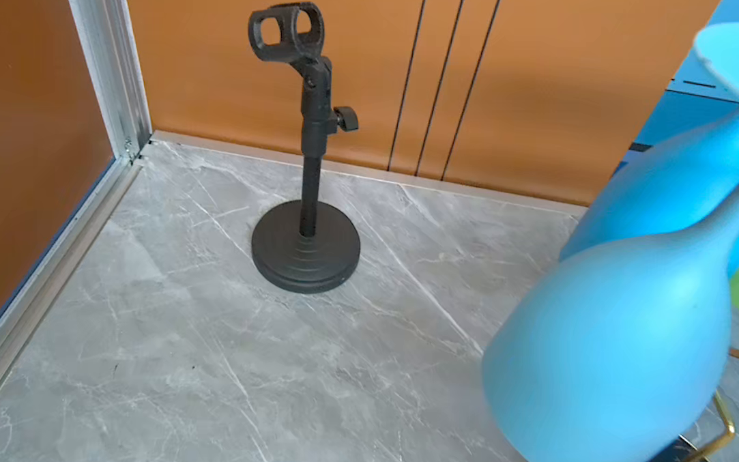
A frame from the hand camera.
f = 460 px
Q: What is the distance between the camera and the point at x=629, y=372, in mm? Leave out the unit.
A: 174
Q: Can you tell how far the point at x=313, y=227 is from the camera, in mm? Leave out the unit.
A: 452
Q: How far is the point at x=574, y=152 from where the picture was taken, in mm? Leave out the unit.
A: 577
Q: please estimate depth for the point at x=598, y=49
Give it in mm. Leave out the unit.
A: 495
